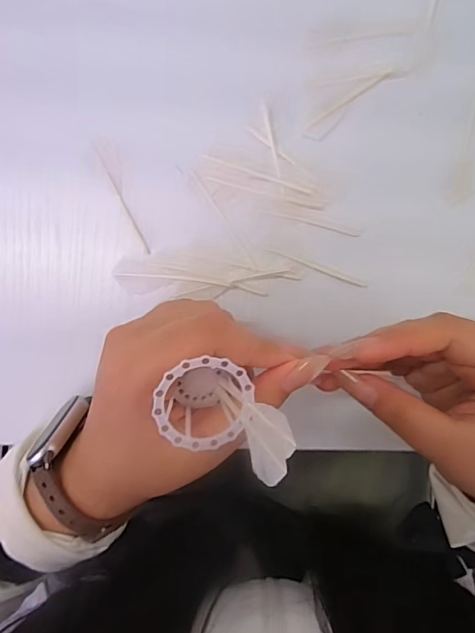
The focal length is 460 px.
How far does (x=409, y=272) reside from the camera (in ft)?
0.893

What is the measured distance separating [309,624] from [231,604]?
0.144 feet

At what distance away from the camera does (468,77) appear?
0.279 metres

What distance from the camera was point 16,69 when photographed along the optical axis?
616 mm

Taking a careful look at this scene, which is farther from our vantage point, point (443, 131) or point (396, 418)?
point (443, 131)

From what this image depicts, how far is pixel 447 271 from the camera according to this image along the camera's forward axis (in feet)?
0.887

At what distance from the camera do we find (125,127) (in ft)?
2.209

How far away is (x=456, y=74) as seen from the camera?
10.98 inches

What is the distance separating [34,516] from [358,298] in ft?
0.692

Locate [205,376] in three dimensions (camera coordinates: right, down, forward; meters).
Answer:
(-0.014, 0.029, 0.214)

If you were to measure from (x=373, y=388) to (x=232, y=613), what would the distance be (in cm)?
13.7

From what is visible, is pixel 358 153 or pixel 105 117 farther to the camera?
pixel 105 117

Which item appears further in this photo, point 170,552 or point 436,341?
point 170,552

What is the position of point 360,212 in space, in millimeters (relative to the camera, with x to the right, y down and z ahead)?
(77, -63, 279)

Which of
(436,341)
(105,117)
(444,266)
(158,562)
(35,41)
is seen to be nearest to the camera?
(436,341)

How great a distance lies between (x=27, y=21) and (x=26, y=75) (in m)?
0.060

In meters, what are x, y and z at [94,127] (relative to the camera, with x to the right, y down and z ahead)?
(-0.196, -0.261, 0.679)

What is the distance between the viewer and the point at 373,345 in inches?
7.72

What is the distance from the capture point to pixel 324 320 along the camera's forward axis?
272 millimetres

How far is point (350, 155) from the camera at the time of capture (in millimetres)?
283

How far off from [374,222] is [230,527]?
0.874ft

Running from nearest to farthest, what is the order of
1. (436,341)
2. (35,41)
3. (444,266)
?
(436,341)
(444,266)
(35,41)

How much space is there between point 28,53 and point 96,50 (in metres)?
0.081
